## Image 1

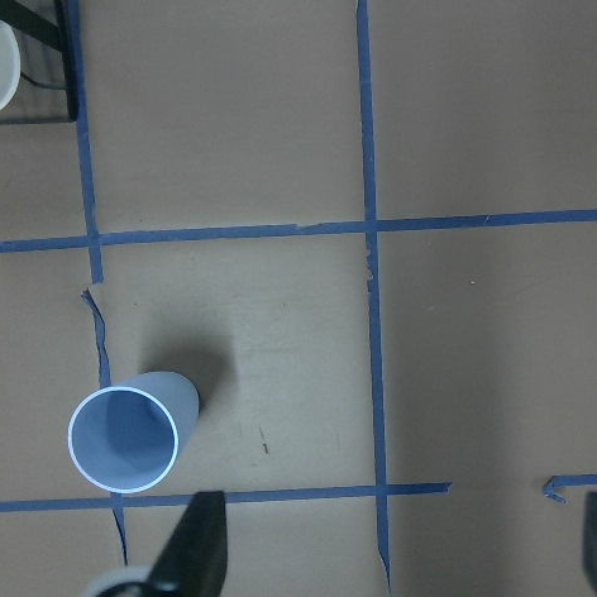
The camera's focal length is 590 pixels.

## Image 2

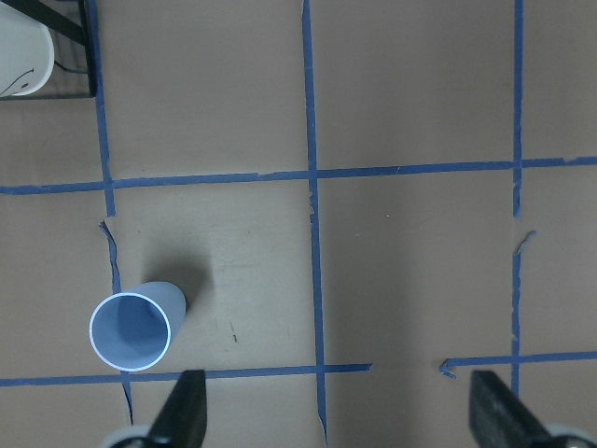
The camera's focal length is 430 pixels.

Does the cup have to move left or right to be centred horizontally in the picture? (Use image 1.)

Right

